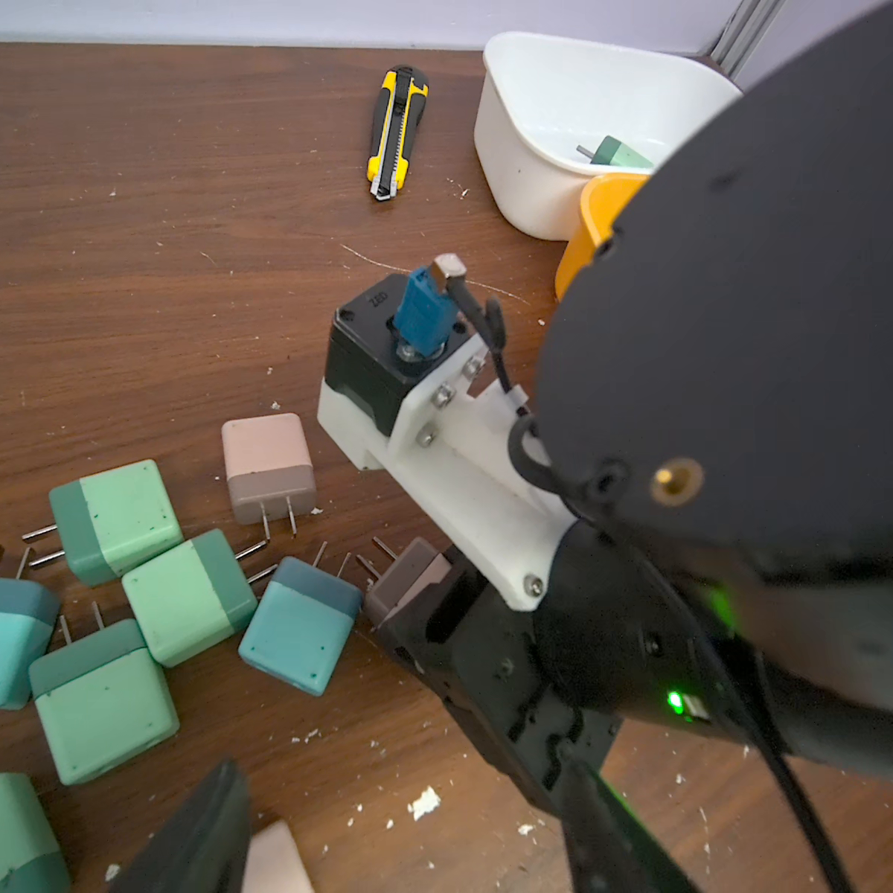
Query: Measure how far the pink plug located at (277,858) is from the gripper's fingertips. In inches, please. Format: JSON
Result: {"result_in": 4.7}
